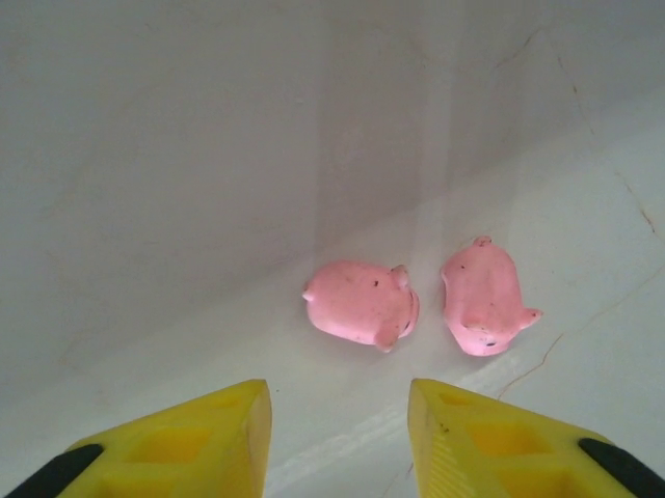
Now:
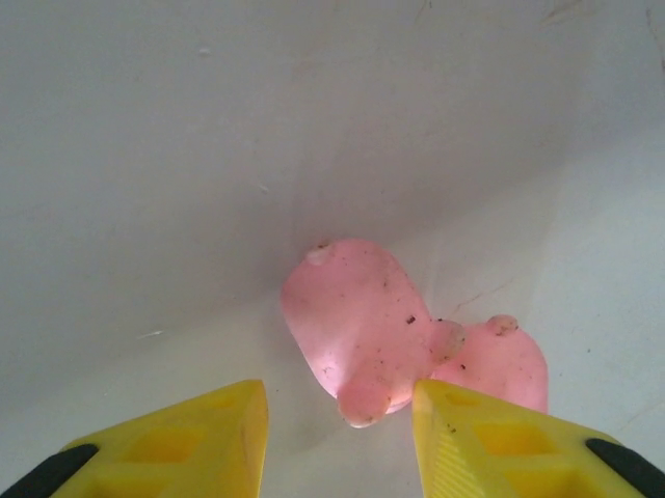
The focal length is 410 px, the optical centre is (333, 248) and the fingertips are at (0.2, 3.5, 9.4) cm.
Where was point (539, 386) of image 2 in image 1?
[511, 273]
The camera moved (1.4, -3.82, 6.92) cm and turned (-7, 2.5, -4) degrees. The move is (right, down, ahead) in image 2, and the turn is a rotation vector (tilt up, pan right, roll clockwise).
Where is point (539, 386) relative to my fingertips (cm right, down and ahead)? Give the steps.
Same point in image 1: (511, 273)
Lens distortion: small
Corrected for the turn = (511, 273) rotated by (7, -2.5, 4) degrees = (489, 234)
Disparity in y = 234 - 386 = -152 px
Pixels from centre = 234 - 248 = -14 px
Depth = (focal length * move down - pixels from centre * move ahead) / disparity = (410 * (-3.82) - (-14) * 6.92) / (-152) = (-1566.2 - (-96.88)) / (-152) = -1469.32 / (-152) = 9.7 cm
Right of the camera = (x - centre x) * depth / focal length = (539 - 333) * 9.7 / 410 = 4.9 cm
Down from the camera = (y - centre y) * depth / focal length = (386 - 248) * 9.7 / 410 = 3.3 cm
Offset = (right, down, depth) - fingertips = (4.9, 3.3, 9.7) - (0.2, 3.5, 9.4) = (4.7, -0.2, 0.3) cm
Between the fingers? maybe
